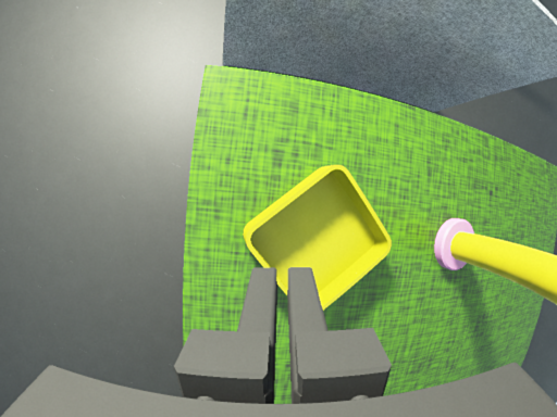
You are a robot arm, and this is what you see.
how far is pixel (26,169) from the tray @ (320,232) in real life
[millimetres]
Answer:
1144
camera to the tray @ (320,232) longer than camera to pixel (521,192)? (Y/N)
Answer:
N.
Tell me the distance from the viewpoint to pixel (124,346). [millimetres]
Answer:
941
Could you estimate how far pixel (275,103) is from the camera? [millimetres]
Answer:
367
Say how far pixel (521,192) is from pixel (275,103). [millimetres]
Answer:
575
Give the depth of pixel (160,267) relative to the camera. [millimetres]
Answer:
956
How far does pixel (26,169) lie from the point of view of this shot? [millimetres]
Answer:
816
